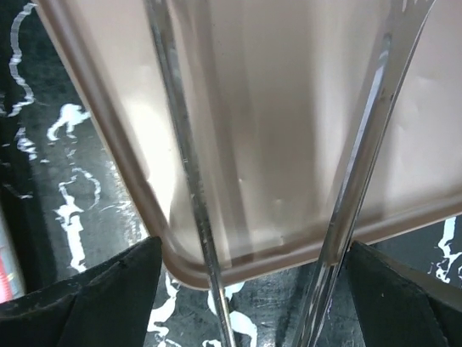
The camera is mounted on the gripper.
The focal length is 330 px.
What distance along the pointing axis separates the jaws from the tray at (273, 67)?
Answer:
55 millimetres or so.
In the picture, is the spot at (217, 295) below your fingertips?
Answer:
Yes.
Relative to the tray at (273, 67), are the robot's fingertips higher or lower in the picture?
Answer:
In the picture, the robot's fingertips appear lower than the tray at (273, 67).
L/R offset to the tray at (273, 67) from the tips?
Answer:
I'd say 10 millimetres right.
